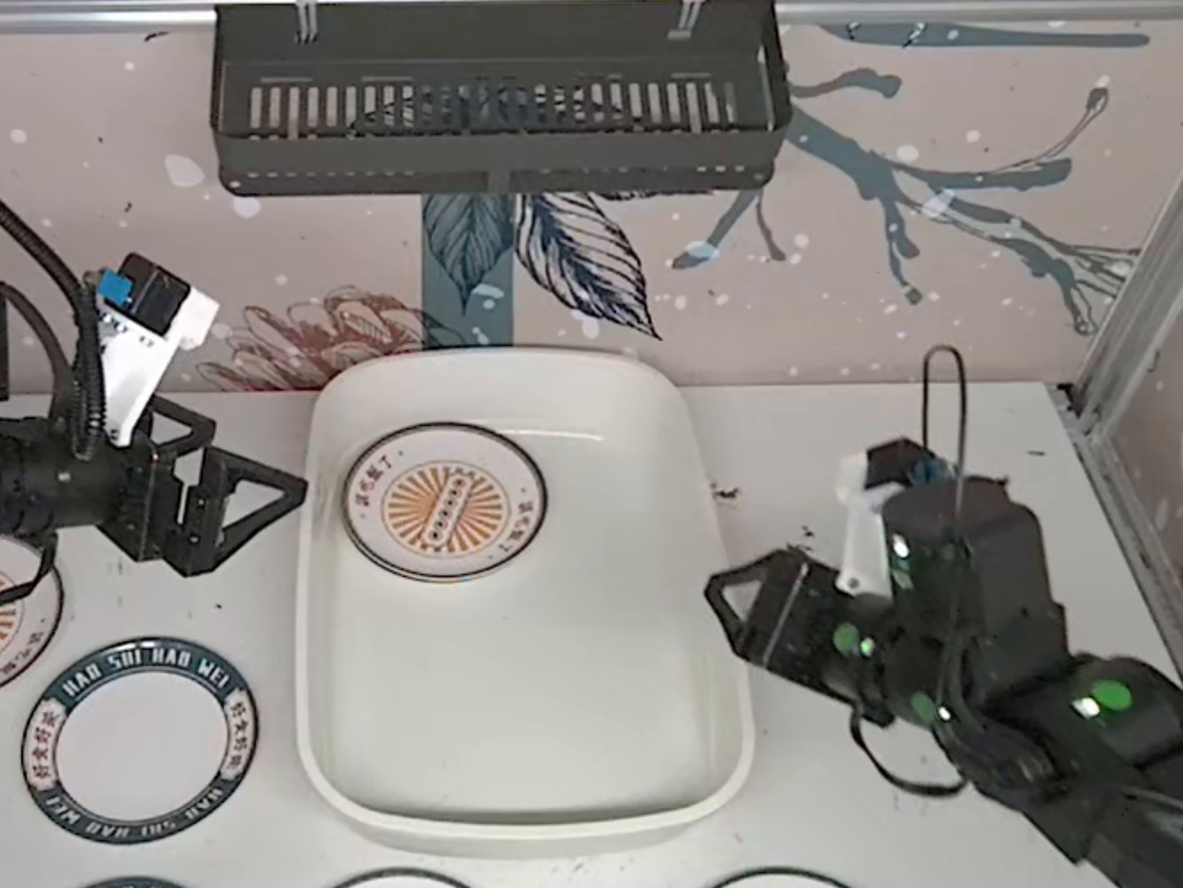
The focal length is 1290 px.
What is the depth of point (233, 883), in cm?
92.4
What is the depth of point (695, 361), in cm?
123.9
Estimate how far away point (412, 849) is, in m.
0.933
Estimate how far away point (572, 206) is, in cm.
112.9
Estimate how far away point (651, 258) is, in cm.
116.7
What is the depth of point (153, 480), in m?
0.651
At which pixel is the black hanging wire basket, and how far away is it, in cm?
(313, 100), 95.6 cm
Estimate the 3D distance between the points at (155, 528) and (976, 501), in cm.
40.1
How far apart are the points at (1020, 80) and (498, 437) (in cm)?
51.4
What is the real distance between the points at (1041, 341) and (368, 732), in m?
0.748
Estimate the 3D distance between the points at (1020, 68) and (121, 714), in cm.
87.4
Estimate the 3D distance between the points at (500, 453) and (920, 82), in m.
0.457
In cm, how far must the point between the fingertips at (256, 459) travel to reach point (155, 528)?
10.6
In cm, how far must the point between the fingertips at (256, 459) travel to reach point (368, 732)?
32.1
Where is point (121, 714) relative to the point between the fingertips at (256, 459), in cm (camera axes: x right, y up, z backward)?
-13.8, -19.0, -26.0
